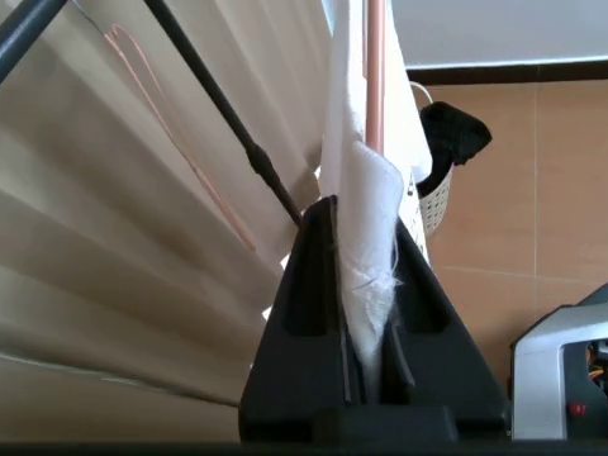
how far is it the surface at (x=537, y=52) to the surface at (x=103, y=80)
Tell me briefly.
roughly 142.6 centimetres
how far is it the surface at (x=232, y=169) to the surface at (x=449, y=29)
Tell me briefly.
roughly 97.4 centimetres
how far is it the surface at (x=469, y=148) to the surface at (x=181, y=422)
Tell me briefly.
roughly 99.6 centimetres
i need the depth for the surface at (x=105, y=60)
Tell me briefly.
I'd estimate 65.0 centimetres.
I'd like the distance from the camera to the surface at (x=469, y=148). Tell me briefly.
I'd estimate 111.4 centimetres.
